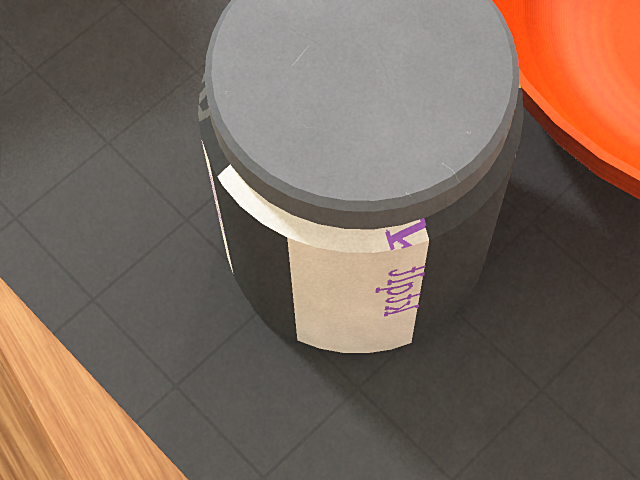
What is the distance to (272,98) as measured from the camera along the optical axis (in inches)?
12.23

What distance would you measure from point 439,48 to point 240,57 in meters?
0.052

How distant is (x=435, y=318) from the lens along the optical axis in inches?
15.09

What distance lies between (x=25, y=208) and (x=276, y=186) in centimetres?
15.1

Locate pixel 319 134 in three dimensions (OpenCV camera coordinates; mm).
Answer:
(0, -27, 306)

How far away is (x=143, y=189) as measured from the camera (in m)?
0.424

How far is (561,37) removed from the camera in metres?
0.436

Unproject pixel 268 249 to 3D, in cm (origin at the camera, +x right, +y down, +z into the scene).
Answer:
(-1.4, 0.3, 33.4)

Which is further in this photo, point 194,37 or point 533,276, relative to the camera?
point 194,37

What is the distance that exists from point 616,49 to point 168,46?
0.539 ft

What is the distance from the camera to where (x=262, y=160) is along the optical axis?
0.996 ft

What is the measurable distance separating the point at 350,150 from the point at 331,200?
0.048 ft

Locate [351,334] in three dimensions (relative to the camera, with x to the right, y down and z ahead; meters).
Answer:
(0.010, 0.029, 0.376)

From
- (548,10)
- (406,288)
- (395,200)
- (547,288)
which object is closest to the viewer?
(395,200)

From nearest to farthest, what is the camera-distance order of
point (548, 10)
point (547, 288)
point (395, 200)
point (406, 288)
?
1. point (395, 200)
2. point (406, 288)
3. point (547, 288)
4. point (548, 10)

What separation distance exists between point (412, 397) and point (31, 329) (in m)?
0.129

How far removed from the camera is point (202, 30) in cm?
45.0

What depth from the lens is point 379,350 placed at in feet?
1.286

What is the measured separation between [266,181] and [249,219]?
24 millimetres

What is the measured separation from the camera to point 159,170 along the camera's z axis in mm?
427

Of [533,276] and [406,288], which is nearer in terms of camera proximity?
[406,288]

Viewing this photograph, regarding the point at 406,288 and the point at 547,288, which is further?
the point at 547,288

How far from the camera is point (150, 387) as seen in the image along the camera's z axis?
0.395 metres
